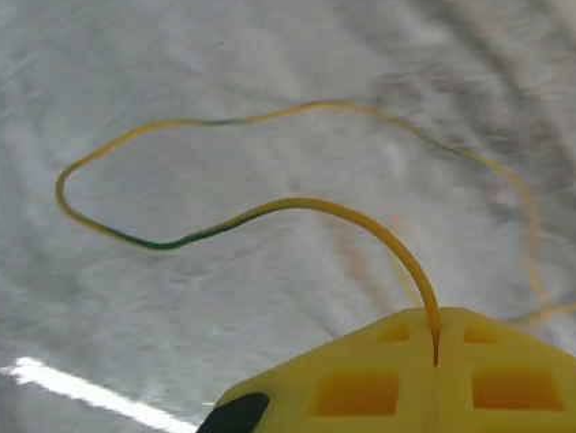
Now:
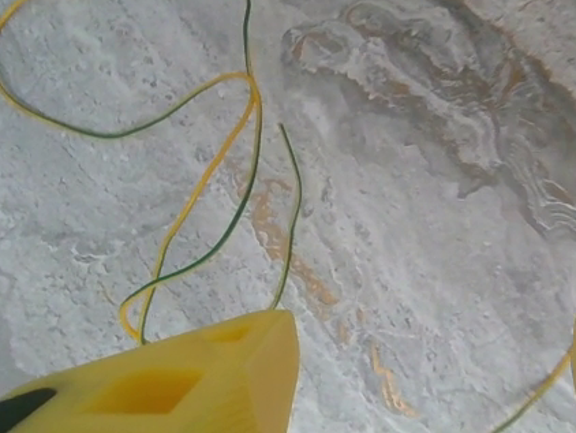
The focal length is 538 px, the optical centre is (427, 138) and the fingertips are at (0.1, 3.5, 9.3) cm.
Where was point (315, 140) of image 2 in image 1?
[391, 177]
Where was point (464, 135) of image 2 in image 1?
[497, 182]
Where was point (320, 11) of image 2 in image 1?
[404, 63]
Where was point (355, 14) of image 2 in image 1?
[431, 70]
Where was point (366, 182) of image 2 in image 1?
[425, 215]
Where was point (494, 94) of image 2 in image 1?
[520, 150]
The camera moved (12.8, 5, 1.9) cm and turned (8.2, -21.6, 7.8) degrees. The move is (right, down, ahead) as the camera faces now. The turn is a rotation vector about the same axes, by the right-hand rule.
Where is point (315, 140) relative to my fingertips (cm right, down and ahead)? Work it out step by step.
In image 1: (391, 177)
Lens distortion: small
Without the rotation = (391, 177) rotated by (-8.2, 21.6, -7.8) degrees = (613, 251)
Shift in x = 613 − 315 = 298 px
Pixels from centre = 613 − 427 = 186 px
Depth = (focal length × move right − pixels from centre × move ahead) ÷ shift = (538 × 12.8 − 186 × 1.9) ÷ 298 = (6886.4 − 353.4) ÷ 298 = 6533 ÷ 298 = 21.9 cm
Right of the camera = (x − centre x) × depth ÷ focal length = (315 − 427) × 21.9 ÷ 538 = -4.6 cm
Down from the camera = (y − centre y) × depth ÷ focal length = (140 − 138) × 21.9 ÷ 538 = 0.1 cm
From the fingertips = (right, down, depth) − fingertips = (-4.6, 0.1, 21.9) − (0.1, 3.5, 9.3) = (-4.7, -3.4, 12.6) cm
Would closing now pinch that exact spot? no
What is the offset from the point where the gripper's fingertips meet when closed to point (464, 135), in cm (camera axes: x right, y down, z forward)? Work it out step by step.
In image 1: (497, 182)
Lens distortion: small
Without the rotation = (497, 182) rotated by (-8.2, 21.6, -7.8) degrees = (742, 246)
Shift in x = 742 − 464 = 278 px
Pixels from centre = 742 − 427 = 315 px
Depth = (focal length × move right − pixels from centre × move ahead) ÷ shift = (538 × 12.8 − 315 × 1.9) ÷ 278 = (6886.4 − 598.5) ÷ 278 = 6287.9 ÷ 278 = 22.6 cm
Right of the camera = (x − centre x) × depth ÷ focal length = (464 − 427) × 22.6 ÷ 538 = 1.6 cm
Down from the camera = (y − centre y) × depth ÷ focal length = (135 − 138) × 22.6 ÷ 538 = -0.1 cm
From the fingertips = (right, down, depth) − fingertips = (1.6, -0.1, 22.6) − (0.1, 3.5, 9.3) = (1.5, -3.6, 13.3) cm
Would closing now pinch that exact spot? no
